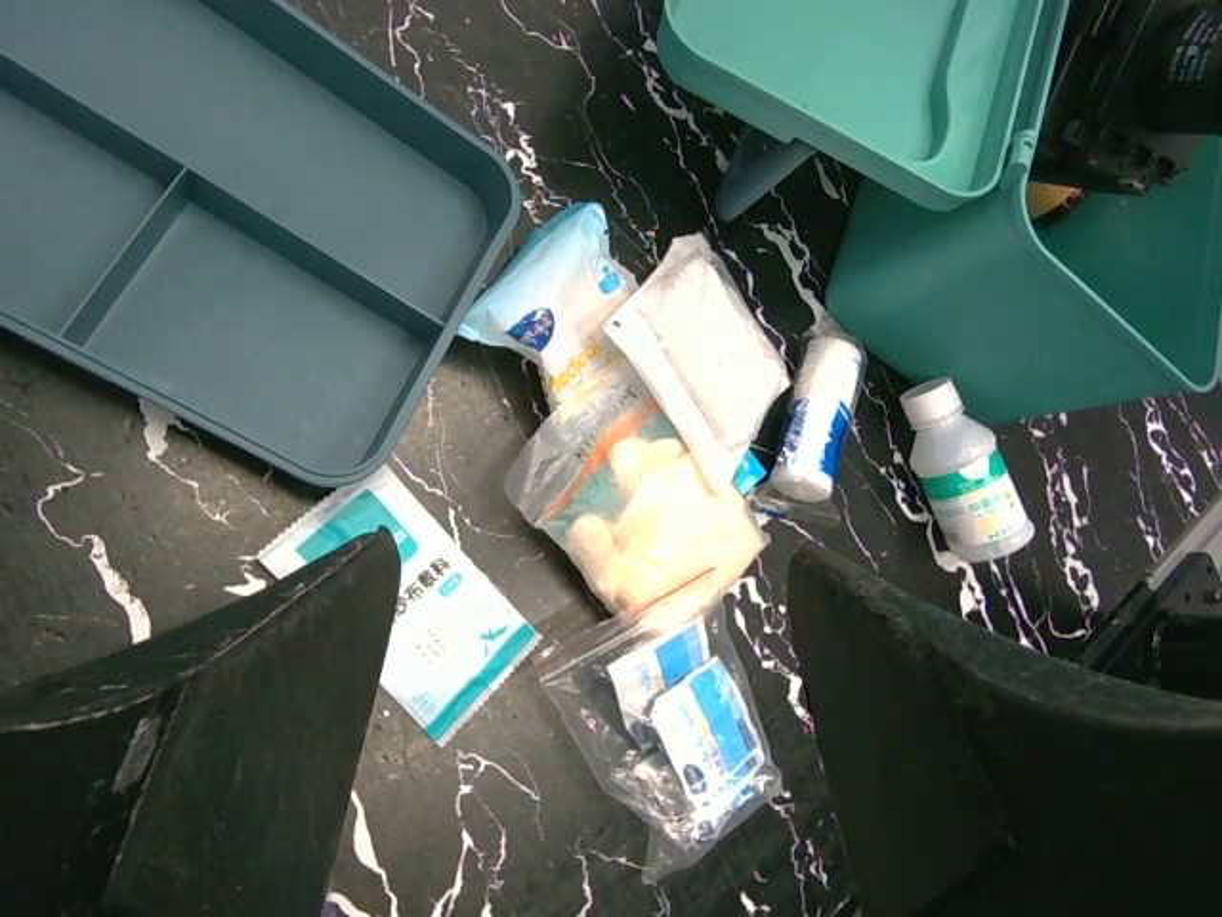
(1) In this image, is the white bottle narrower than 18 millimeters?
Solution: no
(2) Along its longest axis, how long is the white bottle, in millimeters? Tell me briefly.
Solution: Around 103 millimeters, longest side.
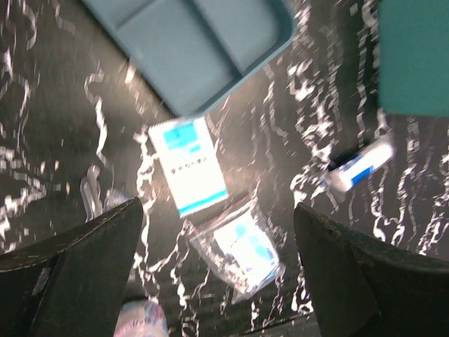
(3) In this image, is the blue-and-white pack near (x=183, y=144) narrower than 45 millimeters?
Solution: no
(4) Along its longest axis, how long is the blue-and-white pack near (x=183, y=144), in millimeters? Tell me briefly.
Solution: Around 102 millimeters, longest side.
